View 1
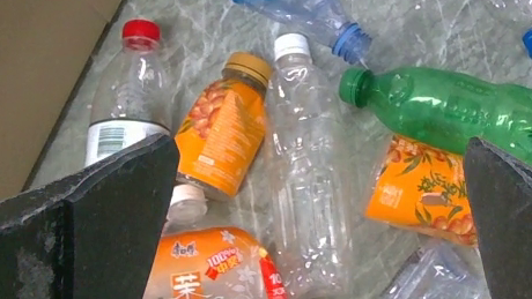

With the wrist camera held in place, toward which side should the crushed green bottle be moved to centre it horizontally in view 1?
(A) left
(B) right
(A) left
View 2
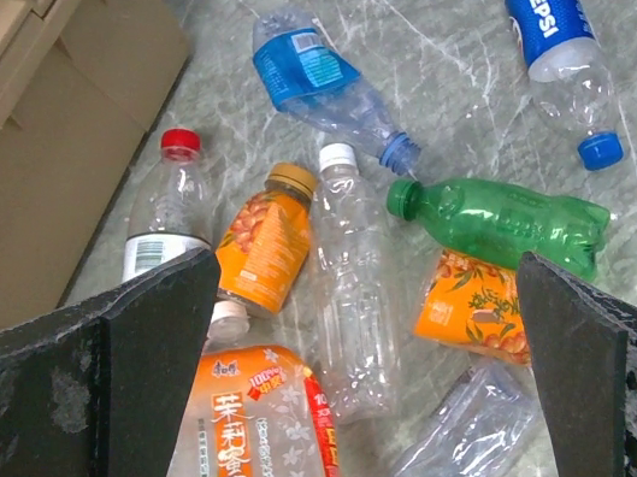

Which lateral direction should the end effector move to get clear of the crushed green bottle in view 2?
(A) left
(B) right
(A) left
